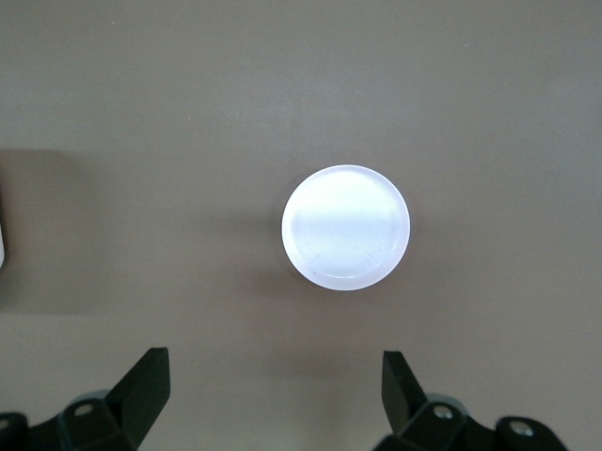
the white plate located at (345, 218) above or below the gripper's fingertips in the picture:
above
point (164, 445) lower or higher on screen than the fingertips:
lower
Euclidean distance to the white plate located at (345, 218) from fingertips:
0.38 m
